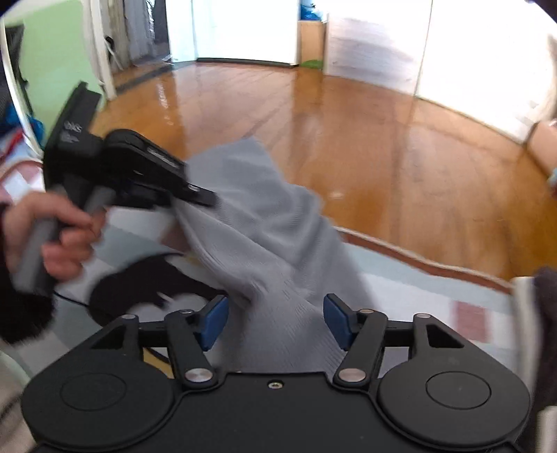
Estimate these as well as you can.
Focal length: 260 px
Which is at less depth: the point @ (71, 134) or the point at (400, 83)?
the point @ (71, 134)

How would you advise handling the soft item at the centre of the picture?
Grasp a fold gently; avoid snagging.

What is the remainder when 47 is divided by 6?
5

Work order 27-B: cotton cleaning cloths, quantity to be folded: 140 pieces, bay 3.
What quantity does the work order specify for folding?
140 pieces

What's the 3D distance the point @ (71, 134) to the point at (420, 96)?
142.0 centimeters

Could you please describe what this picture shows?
A piece of grey-blue fabric is raised above a pale surface between black gripper parts, with a hand at the left and a glossy brown surface behind.

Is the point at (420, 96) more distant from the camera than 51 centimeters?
yes

